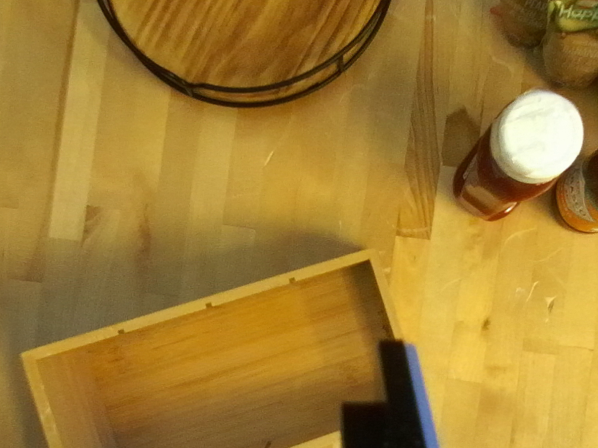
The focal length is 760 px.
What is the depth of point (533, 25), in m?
0.57
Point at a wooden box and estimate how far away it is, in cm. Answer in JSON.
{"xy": [186, 395], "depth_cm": 61.5}
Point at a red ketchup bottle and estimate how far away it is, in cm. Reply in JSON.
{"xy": [526, 150], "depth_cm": 46.7}
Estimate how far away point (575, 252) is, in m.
0.61
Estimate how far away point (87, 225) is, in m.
0.63
